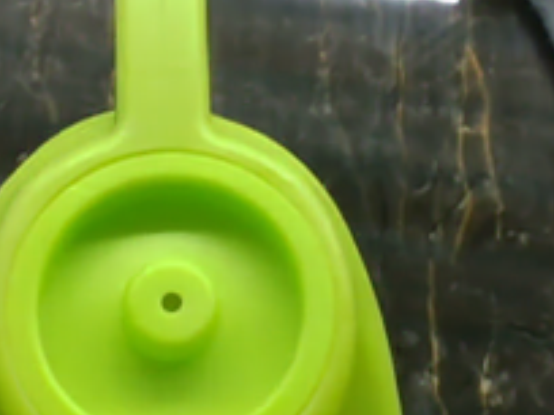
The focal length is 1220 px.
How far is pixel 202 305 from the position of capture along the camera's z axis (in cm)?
25.8

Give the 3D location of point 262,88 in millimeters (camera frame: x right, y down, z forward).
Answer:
(-8, -60, 614)

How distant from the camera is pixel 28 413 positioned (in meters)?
0.255

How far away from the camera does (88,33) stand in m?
0.597

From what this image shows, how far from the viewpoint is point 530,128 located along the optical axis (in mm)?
646

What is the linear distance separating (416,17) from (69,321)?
419 millimetres

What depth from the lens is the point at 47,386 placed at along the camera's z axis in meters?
0.255

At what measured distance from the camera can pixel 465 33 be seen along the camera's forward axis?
0.652m

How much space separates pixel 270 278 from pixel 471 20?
0.445 m

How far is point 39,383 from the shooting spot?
0.255 metres

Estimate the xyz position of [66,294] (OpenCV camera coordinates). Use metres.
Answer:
(-0.046, 0.019, 0.266)

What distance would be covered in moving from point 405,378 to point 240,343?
33.9 centimetres

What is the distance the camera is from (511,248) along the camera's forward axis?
624mm

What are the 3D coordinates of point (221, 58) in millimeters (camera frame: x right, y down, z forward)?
(-28, -75, 612)

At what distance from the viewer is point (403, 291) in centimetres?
60.3
